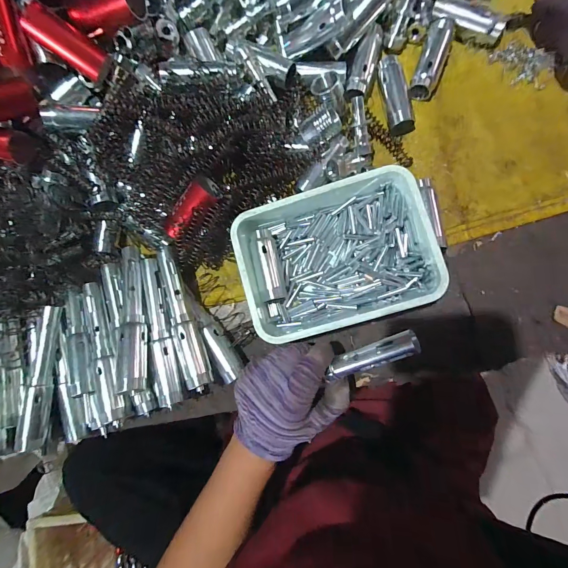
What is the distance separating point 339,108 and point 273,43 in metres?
0.105

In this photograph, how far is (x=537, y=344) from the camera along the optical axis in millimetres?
289

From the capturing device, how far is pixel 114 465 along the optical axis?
0.430 meters

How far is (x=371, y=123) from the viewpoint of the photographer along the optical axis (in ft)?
1.048

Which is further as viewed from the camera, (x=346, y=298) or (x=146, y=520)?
(x=146, y=520)

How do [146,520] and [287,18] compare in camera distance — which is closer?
[287,18]

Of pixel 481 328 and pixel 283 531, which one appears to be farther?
pixel 481 328

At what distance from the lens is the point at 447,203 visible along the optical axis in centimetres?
30.6

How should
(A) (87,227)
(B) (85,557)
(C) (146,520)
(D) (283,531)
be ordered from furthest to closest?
(B) (85,557), (C) (146,520), (A) (87,227), (D) (283,531)

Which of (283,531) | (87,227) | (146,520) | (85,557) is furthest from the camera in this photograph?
(85,557)

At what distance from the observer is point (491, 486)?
0.812m

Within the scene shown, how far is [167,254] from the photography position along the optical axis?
0.307 metres

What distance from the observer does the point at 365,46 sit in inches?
12.29

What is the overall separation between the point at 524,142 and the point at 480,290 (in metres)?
0.152

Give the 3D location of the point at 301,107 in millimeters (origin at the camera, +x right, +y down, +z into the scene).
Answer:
(17, -177, 309)

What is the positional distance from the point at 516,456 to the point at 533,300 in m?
0.784

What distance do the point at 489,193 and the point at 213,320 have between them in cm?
30.1

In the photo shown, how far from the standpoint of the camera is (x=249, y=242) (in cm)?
29.5

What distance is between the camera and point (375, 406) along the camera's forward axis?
45.3 centimetres

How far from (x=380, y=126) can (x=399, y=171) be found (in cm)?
7.8

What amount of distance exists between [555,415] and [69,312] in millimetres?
1100

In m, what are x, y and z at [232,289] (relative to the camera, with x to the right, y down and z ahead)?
(-0.054, 0.005, 0.326)

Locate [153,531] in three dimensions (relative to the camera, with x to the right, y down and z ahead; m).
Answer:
(-0.185, 0.352, 0.440)
